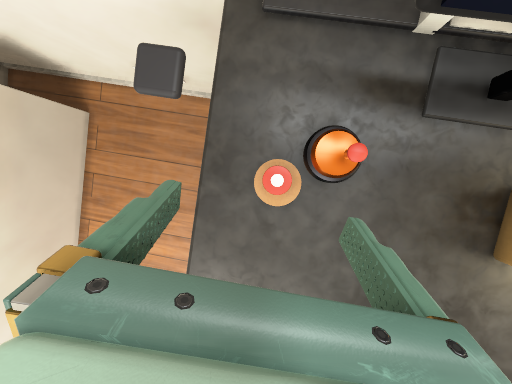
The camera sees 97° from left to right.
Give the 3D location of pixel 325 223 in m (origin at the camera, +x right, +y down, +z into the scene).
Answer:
(0.134, 0.061, 0.436)

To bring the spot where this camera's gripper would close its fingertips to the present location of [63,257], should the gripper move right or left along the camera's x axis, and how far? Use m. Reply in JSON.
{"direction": "left", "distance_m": 0.064}

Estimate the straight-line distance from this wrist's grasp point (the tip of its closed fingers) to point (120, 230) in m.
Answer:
0.085

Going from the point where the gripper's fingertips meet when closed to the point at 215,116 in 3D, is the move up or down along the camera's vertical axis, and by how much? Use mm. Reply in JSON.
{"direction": "up", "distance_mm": 158}

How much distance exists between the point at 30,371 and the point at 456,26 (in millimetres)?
584

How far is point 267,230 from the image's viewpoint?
1.463 ft

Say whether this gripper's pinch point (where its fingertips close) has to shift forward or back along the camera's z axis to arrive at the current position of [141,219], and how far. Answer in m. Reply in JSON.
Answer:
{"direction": "back", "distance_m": 0.051}

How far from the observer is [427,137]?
408 mm

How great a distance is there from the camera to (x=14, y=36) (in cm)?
82.5

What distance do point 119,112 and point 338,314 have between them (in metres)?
1.437

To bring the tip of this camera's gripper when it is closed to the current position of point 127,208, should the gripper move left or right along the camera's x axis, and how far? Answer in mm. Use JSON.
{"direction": "left", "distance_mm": 65}

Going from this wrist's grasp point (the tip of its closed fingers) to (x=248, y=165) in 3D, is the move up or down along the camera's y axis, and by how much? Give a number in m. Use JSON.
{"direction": "up", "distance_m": 0.065}

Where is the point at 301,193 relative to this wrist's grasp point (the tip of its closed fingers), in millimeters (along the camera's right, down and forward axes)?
(82, -11, 282)

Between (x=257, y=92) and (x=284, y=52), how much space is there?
85mm

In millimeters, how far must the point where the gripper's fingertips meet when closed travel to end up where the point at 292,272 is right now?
338

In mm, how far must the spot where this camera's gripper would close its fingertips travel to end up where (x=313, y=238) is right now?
317

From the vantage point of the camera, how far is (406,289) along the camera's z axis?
0.313 ft

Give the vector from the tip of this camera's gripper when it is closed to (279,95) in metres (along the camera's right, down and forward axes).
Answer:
(0.038, -0.193, 0.269)

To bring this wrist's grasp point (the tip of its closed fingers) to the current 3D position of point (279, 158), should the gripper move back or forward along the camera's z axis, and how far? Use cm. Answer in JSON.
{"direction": "forward", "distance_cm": 28.0}

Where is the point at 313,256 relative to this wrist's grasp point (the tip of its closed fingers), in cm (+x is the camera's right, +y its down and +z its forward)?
(10.7, 11.3, 29.2)
